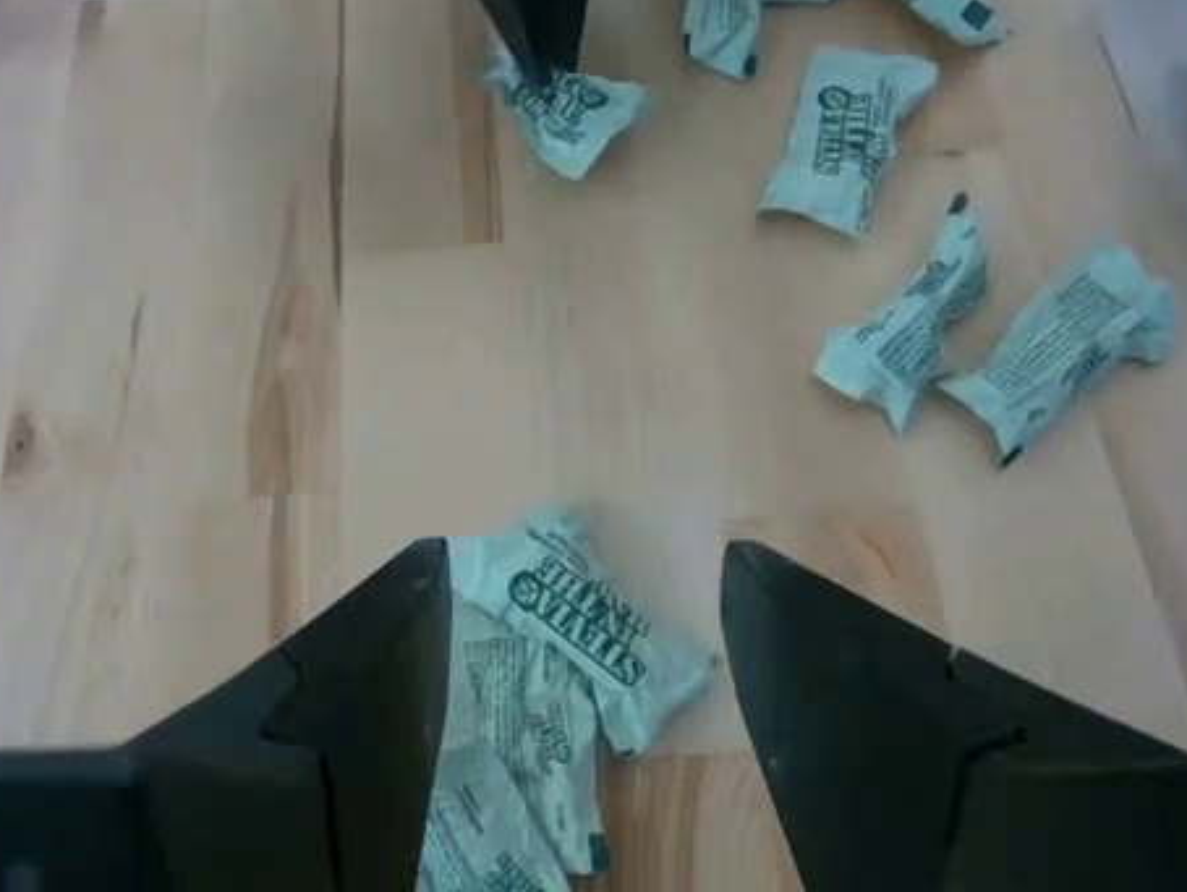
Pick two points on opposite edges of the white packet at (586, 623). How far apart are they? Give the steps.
Physical span ≈ 5.2 cm
Edge pixels: (498, 536), (675, 711)
Span in pixels = √((675 − 498)² + (711 − 536)²) = 249 px
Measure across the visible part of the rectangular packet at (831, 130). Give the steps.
Physical span ≈ 2.6 cm
Edge pixels: (796, 119), (895, 152)
Span in pixels = √((895 − 796)² + (152 − 119)²) = 104 px
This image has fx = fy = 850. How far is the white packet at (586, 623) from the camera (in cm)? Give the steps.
Depth = focal length × physical span / span in pixels = 850 × 5.2 / 249 = 17.8 cm
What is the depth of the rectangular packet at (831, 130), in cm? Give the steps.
Depth = focal length × physical span / span in pixels = 850 × 2.6 / 104 = 21.2 cm
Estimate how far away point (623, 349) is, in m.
0.207
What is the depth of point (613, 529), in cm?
19.1
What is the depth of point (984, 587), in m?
0.179
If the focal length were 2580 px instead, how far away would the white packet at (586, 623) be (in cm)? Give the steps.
Depth = focal length × physical span / span in pixels = 2580 × 5.2 / 249 = 53.9 cm
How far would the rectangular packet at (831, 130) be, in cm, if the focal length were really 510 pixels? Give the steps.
Depth = focal length × physical span / span in pixels = 510 × 2.6 / 104 = 12.8 cm
